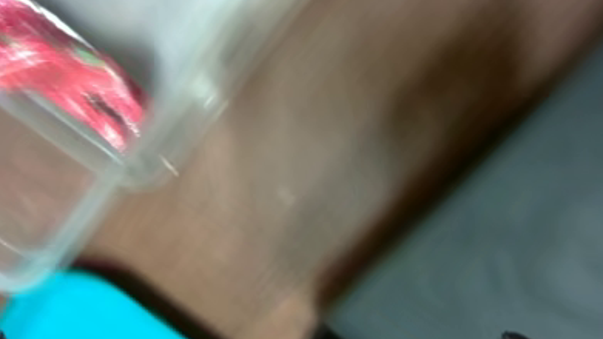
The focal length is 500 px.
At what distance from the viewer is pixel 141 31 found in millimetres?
223

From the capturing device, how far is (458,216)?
23.9 centimetres

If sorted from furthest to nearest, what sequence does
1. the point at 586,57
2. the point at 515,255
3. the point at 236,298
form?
the point at 236,298 > the point at 515,255 > the point at 586,57

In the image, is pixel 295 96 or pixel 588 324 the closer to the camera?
pixel 295 96

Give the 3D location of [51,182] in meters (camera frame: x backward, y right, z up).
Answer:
(-0.254, -0.134, -0.007)

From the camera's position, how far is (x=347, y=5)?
216mm

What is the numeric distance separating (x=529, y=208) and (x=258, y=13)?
149mm

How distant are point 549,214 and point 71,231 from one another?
0.781 feet

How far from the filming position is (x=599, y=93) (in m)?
0.218

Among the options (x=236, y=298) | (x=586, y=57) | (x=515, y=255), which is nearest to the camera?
(x=586, y=57)

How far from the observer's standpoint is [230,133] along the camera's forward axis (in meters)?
0.237

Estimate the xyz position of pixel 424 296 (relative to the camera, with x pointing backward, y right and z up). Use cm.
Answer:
(-25.4, 6.0, -6.3)

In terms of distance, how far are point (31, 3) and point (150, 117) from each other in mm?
70

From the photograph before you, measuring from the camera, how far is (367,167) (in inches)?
9.36

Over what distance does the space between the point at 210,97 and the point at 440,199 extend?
11.7 centimetres

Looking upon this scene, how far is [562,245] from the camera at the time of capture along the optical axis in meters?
0.240

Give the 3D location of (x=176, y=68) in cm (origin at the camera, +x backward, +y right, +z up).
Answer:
(-22.7, -5.8, 4.7)

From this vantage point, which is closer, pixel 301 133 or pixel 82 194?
pixel 301 133

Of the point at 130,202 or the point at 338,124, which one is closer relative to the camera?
the point at 338,124

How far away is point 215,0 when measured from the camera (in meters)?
0.217

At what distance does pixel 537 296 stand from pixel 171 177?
0.185 metres

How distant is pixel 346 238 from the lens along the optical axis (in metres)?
0.250

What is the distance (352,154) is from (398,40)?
0.177 feet
